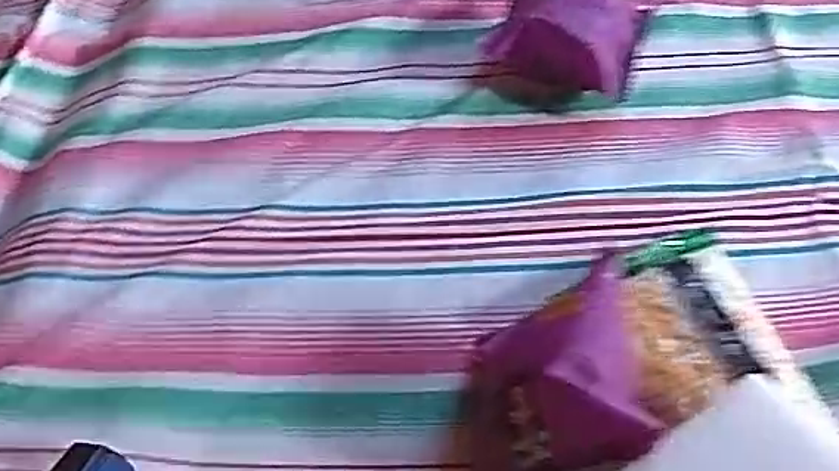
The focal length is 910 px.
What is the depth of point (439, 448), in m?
0.25
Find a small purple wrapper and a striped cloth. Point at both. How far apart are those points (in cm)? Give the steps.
Small purple wrapper: pixel (564, 40), depth ≈ 34.0 cm
Striped cloth: pixel (253, 200), depth ≈ 31.6 cm
Offset across the image ≈ 12.7 cm
Depth offset = 34.0 − 31.6 = 2.4 cm
Distance = √(offset across the image² + depth offset²) = √(12.7² + 2.4²) = 12.9 cm
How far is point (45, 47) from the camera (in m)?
0.40
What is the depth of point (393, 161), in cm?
33.0
